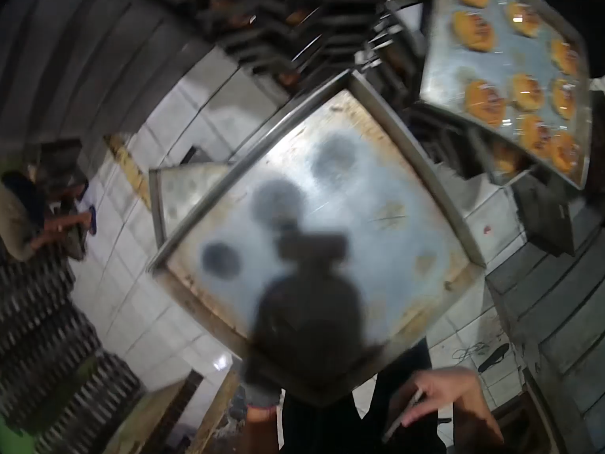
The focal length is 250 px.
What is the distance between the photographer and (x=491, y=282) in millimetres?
917

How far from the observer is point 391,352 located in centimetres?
42.7

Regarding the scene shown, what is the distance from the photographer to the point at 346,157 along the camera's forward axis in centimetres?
38.4

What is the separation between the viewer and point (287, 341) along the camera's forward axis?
1.353 ft

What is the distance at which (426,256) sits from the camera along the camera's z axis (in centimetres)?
43.1

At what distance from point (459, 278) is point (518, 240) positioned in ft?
2.96

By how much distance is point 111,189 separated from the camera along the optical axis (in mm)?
1225

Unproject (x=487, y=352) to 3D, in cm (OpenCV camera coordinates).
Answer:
(121.7, 82.8, 112.8)

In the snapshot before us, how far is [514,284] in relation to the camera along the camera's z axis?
77.0cm

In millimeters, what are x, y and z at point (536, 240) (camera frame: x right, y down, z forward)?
(1361, 71, 949)

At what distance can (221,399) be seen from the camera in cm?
78.6

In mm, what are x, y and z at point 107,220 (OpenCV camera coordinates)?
(-1334, -48, 1300)

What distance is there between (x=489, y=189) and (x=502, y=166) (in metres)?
0.65

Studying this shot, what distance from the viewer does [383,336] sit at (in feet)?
1.48
